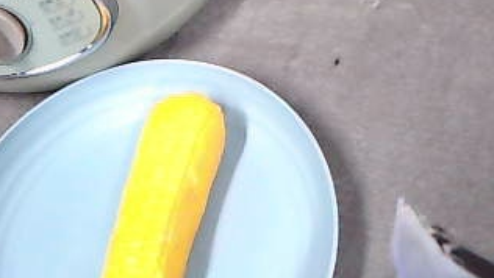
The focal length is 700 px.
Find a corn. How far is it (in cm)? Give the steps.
Pixel: (180, 146)
Endpoints: (117, 214), (192, 237)
Span in the image = sqrt((192 - 117)^2 + (237 - 214)^2) = 78 px
Real span ≈ 3.6 cm
Depth = focal length * real span / span in the image = 700 * 3.6 / 78 = 32.3 cm
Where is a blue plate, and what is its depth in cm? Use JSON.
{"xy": [30, 224], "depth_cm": 37.9}
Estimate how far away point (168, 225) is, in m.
0.320
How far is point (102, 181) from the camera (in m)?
0.381
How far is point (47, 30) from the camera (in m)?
0.358
